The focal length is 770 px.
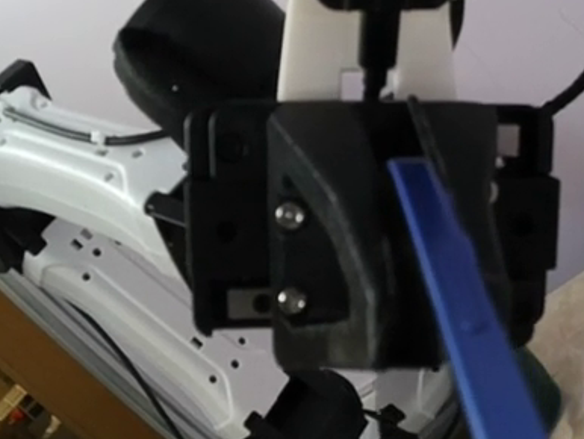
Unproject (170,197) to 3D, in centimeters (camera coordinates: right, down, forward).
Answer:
(-5.6, -1.0, 35.6)

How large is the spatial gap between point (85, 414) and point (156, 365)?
1.262m

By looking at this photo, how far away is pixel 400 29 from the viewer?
20.0 centimetres

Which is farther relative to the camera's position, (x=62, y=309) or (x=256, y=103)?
(x=62, y=309)

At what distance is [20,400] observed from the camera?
6832mm

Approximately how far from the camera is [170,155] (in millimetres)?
379

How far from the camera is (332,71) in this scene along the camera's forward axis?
0.680 feet

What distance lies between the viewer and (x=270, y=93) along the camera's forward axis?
10.68 inches

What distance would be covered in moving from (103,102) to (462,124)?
58.5cm

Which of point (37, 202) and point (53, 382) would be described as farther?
point (53, 382)

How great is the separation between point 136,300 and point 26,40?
32.5 cm

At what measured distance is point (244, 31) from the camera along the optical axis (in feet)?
0.880

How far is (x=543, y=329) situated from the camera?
62.9 cm

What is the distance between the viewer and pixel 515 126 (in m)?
0.210

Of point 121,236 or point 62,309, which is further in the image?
point 62,309

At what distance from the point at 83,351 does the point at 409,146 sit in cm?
70.7

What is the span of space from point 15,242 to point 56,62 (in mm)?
265

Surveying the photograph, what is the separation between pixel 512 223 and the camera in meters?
0.216

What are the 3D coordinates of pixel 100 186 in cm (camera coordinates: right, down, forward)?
(-9.7, -1.6, 38.8)

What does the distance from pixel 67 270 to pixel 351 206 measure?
0.393 m

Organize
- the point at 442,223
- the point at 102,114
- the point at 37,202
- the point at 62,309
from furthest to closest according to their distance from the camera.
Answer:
the point at 62,309 > the point at 102,114 > the point at 37,202 > the point at 442,223

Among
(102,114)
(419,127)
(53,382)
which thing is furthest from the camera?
(53,382)

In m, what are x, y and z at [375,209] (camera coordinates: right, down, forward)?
(0.016, -0.002, 0.149)
